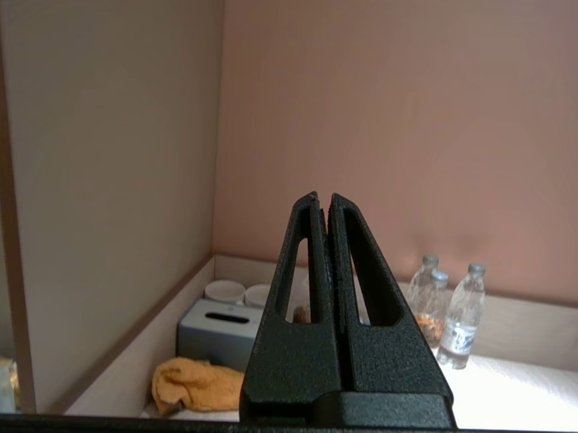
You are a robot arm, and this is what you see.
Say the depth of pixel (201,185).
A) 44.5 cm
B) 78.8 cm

B)

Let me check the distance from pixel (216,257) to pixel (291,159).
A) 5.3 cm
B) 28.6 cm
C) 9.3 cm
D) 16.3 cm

B)

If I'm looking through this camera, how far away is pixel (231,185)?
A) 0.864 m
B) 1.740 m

A)

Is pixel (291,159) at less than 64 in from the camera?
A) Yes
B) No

A)

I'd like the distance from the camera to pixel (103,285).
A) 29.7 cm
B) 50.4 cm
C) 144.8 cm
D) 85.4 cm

B)

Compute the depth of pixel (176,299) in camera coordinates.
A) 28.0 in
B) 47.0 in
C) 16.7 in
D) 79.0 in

A)

